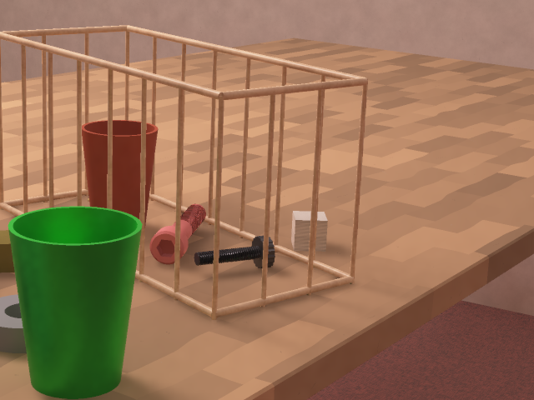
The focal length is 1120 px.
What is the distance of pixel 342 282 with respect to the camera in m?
0.948

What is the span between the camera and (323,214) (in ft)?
3.452

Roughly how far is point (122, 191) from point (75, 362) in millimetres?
350

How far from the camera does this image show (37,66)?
3.931m

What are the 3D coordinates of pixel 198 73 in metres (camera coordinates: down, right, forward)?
(-0.224, -0.122, 1.981)

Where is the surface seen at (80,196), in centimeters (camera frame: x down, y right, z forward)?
(-0.3, -16.7, 100.1)

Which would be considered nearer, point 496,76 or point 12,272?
point 12,272

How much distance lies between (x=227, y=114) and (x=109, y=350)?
0.946 meters

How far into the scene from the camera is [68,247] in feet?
2.239

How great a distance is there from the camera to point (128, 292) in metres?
0.722

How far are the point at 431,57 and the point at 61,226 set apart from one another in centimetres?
165.7

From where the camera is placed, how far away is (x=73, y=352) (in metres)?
0.710

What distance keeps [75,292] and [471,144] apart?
3.026ft

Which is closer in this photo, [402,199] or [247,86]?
[247,86]

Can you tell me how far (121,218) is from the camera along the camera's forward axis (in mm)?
752

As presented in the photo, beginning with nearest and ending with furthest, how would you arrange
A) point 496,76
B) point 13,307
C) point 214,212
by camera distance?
point 13,307 < point 214,212 < point 496,76

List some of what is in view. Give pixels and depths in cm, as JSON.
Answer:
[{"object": "bolt", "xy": [239, 254], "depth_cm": 97.2}]

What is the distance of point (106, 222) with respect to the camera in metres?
0.760
